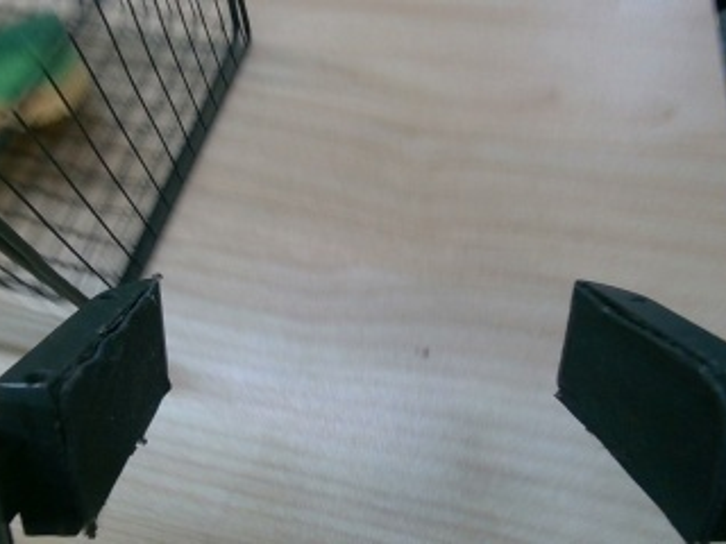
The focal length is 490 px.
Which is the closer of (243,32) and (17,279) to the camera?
(17,279)

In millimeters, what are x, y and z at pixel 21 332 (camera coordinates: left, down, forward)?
(114, 20, 154)

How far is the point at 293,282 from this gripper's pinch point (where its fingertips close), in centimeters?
5.4

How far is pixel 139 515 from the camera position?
130 mm

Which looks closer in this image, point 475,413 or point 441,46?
point 475,413

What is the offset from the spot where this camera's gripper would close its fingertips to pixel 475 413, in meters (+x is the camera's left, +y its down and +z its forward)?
(-0.033, 0.034, 0.031)

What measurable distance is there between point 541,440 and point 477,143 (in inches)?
4.22

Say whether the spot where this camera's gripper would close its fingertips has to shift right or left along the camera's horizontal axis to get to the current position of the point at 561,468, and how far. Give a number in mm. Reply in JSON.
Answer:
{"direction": "right", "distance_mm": 55}

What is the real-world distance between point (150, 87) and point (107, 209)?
2.49 inches

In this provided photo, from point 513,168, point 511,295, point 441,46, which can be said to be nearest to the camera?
point 511,295

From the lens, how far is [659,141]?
0.192 m

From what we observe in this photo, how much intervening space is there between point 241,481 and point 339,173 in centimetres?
11.0

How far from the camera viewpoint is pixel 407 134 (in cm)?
19.2

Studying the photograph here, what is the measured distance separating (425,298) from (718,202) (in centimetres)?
10.7

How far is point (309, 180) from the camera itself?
0.182 m

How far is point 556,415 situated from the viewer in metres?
0.144

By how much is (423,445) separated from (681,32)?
0.206 meters

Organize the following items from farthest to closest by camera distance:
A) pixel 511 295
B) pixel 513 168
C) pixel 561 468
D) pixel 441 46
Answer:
pixel 441 46, pixel 513 168, pixel 511 295, pixel 561 468

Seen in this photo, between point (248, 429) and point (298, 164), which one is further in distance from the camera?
point (298, 164)

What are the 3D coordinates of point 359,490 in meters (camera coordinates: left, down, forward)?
(0.001, 0.060, 0.134)

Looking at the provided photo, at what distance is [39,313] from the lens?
15.7cm

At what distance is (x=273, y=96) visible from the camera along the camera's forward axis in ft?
0.665

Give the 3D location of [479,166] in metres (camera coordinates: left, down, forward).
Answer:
(-0.042, -0.039, 0.185)

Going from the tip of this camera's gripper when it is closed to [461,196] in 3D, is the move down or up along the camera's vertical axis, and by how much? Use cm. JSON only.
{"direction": "up", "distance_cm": 3.3}

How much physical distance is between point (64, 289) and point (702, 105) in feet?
0.768

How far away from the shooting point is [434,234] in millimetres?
171

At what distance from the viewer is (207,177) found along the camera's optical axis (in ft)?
0.600
